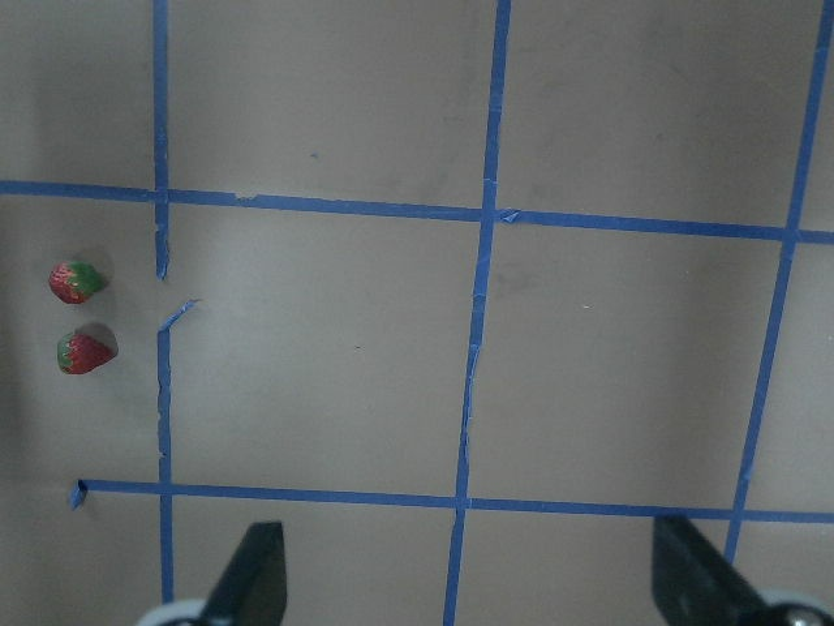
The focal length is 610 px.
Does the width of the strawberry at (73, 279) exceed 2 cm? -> Yes
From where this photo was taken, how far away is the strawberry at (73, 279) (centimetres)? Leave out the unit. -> 43.0
